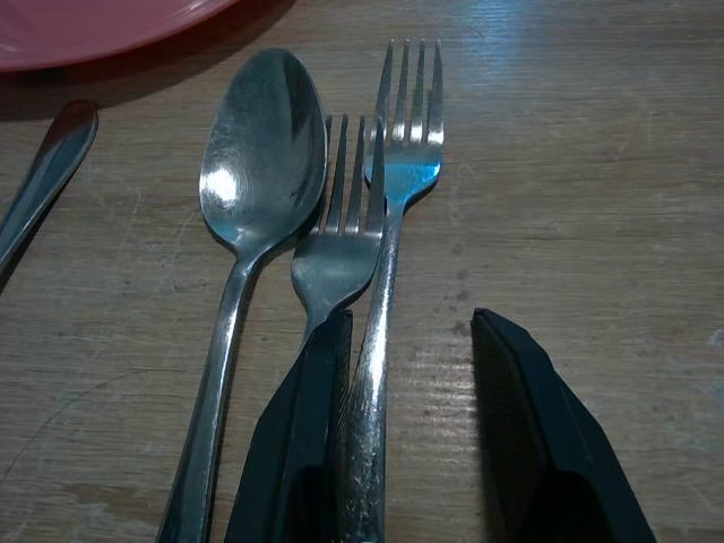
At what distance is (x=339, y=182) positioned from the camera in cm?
13.2

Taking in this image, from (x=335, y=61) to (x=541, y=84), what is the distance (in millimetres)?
71

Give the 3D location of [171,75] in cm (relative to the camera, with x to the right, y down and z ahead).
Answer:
(-6.9, -7.0, 16.4)

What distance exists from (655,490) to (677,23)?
153mm

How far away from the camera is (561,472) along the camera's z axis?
0.064 meters

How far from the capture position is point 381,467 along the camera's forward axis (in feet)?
0.310

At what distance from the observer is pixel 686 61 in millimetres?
148

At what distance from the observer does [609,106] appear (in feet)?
0.466

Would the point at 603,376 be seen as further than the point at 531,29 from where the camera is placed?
No

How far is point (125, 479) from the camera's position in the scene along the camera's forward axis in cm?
9.8

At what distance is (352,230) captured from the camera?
4.81 inches

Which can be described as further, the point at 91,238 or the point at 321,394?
the point at 91,238

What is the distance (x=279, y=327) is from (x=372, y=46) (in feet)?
0.360

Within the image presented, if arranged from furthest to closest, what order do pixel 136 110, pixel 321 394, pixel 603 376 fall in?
pixel 136 110
pixel 603 376
pixel 321 394

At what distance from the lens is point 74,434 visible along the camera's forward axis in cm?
10.5

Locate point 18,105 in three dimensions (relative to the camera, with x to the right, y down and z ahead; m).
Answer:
(-0.121, -0.058, 0.161)

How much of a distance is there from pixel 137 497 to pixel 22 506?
2.6 cm

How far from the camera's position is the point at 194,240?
0.128 meters

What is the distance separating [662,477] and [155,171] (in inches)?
6.01

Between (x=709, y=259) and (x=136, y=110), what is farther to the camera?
(x=136, y=110)

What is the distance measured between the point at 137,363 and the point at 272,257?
42mm

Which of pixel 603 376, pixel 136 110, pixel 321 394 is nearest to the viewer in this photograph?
pixel 321 394

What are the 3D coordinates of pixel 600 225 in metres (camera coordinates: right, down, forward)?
(0.063, -0.011, 0.121)
